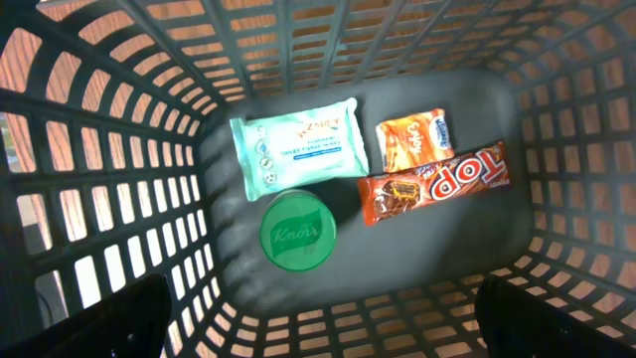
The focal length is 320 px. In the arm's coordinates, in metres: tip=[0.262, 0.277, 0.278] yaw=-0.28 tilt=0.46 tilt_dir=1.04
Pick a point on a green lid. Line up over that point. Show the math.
Green lid: at (299, 223)
Going straight down, the gripper lands at: (292, 217)
Error right in the picture ≈ 0.006 m
Error up in the picture ≈ -0.005 m
Picture right, in the arm's axes = (cos(yaw), sin(yaw)) = (cos(-0.28), sin(-0.28)) = (0.961, -0.276)
Picture up, in the arm's axes = (-sin(yaw), cos(yaw)) = (0.276, 0.961)
Move = error right × picture right + error up × picture up = 0.006 × (0.961, -0.276) + (-0.005) × (0.276, 0.961) = (0.004, -0.006) m
Target = tip + move = (0.262, 0.277) + (0.004, -0.006) = (0.266, 0.271) m
Distance to move = √(0.004² + (-0.006)²) = 0.007 m
Lined up before moving (within 0.02 m)? 0.007 < 0.02, so yes
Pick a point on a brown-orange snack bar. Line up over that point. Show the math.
Brown-orange snack bar: at (409, 189)
Going straight down, the gripper lands at: (292, 217)
Error right in the picture ≈ 0.127 m
Error up in the picture ≈ 0.021 m
Picture right, in the arm's axes = (cos(yaw), sin(yaw)) = (cos(-0.28), sin(-0.28)) = (0.961, -0.276)
Picture up, in the arm's axes = (-sin(yaw), cos(yaw)) = (0.276, 0.961)
Move = error right × picture right + error up × picture up = 0.127 × (0.961, -0.276) + 0.021 × (0.276, 0.961) = (0.128, -0.015) m
Target = tip + move = (0.262, 0.277) + (0.128, -0.015) = (0.390, 0.262) m
Distance to move = √(0.128² + (-0.015)²) = 0.129 m
Lined up before moving (within 0.02 m)? 0.129 ≥ 0.02, so no
